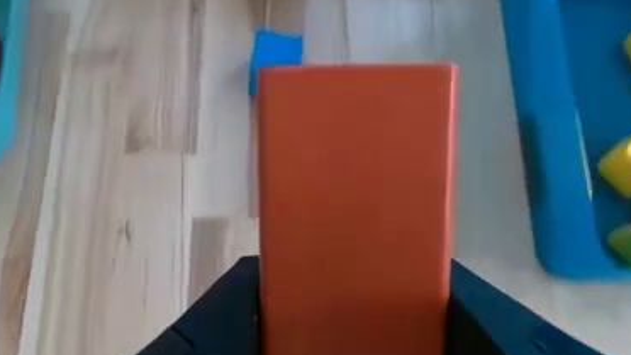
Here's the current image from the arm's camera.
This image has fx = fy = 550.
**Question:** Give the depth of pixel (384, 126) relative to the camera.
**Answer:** 7.6 centimetres.

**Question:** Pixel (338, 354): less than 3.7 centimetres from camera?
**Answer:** No.

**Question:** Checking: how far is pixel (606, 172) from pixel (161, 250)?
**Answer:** 29.3 centimetres.

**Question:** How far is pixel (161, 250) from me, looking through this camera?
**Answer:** 31.6 centimetres.

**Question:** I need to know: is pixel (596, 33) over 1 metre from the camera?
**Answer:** No.

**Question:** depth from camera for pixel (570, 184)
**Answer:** 31.6 centimetres.

